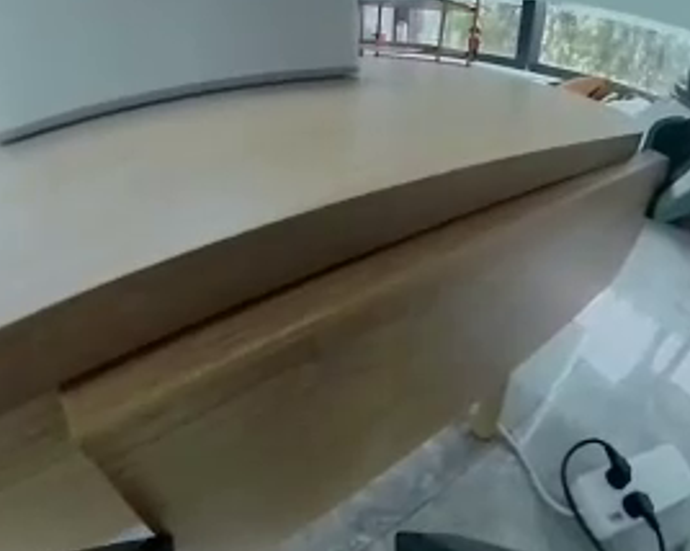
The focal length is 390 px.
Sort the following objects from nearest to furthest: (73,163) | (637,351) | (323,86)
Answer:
(73,163), (323,86), (637,351)

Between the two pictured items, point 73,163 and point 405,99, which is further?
point 405,99

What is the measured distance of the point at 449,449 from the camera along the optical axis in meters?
0.540

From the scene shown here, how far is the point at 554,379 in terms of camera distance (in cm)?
68.2

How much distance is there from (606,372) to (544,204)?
74.6 centimetres

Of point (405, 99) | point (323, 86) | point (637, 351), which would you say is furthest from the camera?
point (637, 351)

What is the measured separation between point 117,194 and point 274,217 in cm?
4.8

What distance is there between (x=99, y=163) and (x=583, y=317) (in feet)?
3.251

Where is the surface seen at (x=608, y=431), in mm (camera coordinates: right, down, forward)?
(465, 247, 586)

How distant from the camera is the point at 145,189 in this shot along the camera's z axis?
95 mm

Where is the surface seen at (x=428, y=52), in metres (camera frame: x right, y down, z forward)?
(0.441, -1.144, 1.940)

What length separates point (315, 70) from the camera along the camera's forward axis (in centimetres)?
28.0

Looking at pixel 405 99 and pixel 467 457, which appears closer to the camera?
pixel 405 99

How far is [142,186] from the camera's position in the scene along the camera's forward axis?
0.317 ft

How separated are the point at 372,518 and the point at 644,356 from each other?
721 mm

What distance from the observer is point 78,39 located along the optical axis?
0.572 feet

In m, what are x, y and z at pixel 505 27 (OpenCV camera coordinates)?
(0.937, -1.441, 2.092)

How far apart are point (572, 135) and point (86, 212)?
0.643 ft

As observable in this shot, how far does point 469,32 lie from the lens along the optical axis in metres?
2.035

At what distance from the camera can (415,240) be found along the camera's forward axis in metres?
0.115

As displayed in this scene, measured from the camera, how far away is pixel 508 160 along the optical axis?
0.416 ft

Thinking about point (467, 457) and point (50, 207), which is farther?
point (467, 457)

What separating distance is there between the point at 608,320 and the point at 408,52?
1.763 m
